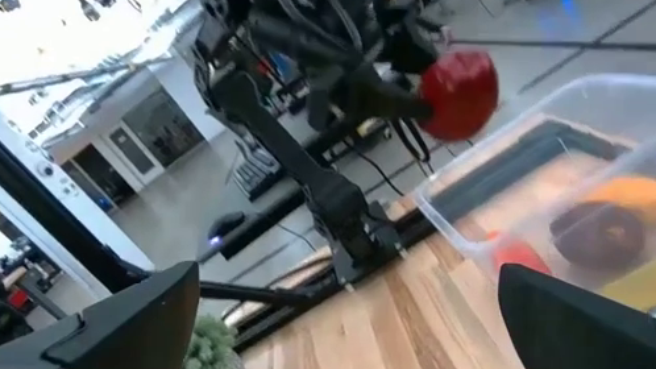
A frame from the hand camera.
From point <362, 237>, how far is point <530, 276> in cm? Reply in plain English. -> The straight-line distance between point <362, 237> and point <530, 276> is 62.6 centimetres.
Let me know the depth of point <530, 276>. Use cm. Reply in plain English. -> The camera is separated from point <530, 276> by 9.6 centimetres.
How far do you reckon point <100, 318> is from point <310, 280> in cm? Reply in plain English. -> As the crow flies, point <100, 318> to point <310, 280> is 74.4 centimetres.
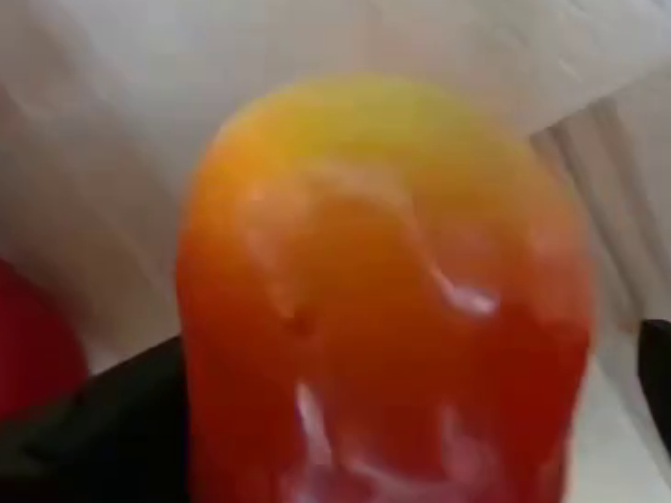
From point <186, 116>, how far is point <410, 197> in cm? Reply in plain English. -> The straight-line distance between point <186, 116> and point <410, 197> is 5.2 centimetres.
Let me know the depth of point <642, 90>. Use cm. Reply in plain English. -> The camera is separated from point <642, 90> by 9.1 centimetres.
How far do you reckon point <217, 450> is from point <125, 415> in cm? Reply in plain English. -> As the crow flies, point <217, 450> to point <125, 415> is 1.3 centimetres.
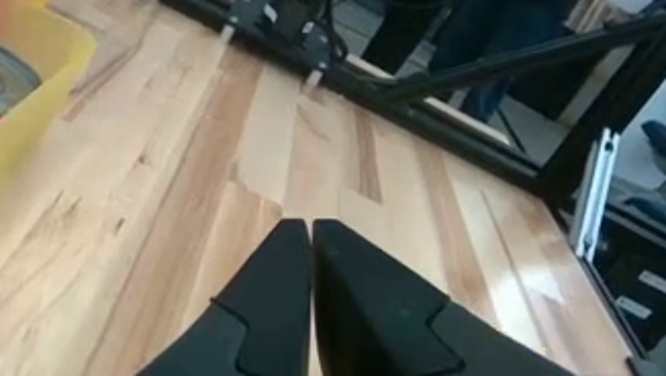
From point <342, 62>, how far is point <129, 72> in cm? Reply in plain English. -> The straight-line distance between point <342, 62> and point <129, 72> is 29.6 centimetres.
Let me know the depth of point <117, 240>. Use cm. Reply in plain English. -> The camera is separated from point <117, 240> by 35.1 centimetres.
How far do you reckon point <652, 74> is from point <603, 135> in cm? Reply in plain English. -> As the crow flies, point <652, 74> to point <603, 135> is 8.2 centimetres.
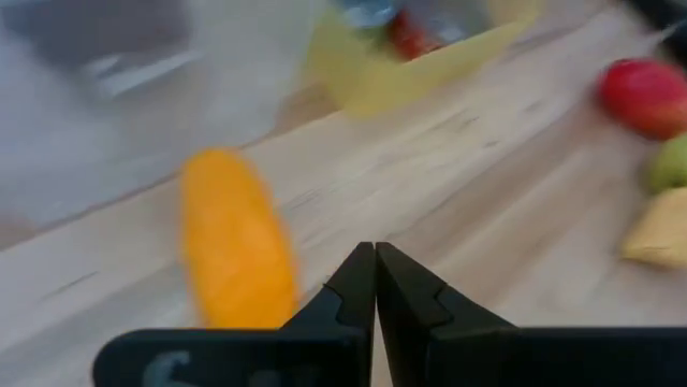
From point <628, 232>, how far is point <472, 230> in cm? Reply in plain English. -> The straight-line distance between point <628, 232> and point <472, 230> is 17.4 centimetres.
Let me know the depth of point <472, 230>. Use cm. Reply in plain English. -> The camera is separated from point <472, 230> by 26.2 centimetres.
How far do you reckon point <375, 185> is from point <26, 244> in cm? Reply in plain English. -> As the crow flies, point <375, 185> to point <26, 244> is 20.0 centimetres.
